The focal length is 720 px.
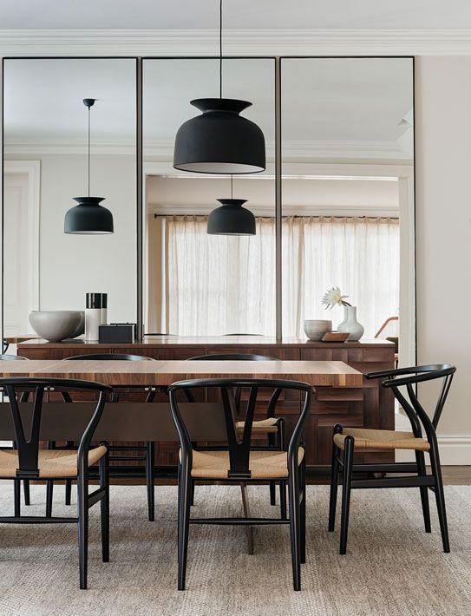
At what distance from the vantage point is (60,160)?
4.66m

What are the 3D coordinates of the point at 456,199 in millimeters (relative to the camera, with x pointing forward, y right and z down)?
(4742, 1456, -711)

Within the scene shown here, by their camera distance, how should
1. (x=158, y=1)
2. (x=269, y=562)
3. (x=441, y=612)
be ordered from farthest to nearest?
1. (x=158, y=1)
2. (x=269, y=562)
3. (x=441, y=612)

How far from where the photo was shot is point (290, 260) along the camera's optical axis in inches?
186

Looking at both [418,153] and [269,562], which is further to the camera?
[418,153]

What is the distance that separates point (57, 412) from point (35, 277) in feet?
6.06

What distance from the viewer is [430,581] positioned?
2682 millimetres

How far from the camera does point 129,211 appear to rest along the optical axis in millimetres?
4703

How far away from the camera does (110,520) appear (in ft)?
11.3

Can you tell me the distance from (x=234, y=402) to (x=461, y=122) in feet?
8.91

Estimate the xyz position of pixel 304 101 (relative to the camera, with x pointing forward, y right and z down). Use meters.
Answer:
(4.72, 0.45, -1.35)

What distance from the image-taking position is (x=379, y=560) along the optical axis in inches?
114

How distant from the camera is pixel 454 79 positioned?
15.5ft

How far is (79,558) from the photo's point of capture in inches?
105

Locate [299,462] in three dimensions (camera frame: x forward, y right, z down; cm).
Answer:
(281, 25, 60)

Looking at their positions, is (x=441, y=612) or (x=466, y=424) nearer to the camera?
(x=441, y=612)

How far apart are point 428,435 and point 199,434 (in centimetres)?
95

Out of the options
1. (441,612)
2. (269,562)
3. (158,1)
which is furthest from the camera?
(158,1)

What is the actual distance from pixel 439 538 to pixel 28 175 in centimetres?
334

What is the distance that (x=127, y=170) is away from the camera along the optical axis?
4.71 m

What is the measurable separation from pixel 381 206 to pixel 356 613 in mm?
2874

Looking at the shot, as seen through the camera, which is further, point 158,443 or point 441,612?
point 158,443

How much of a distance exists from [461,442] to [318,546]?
2.00m
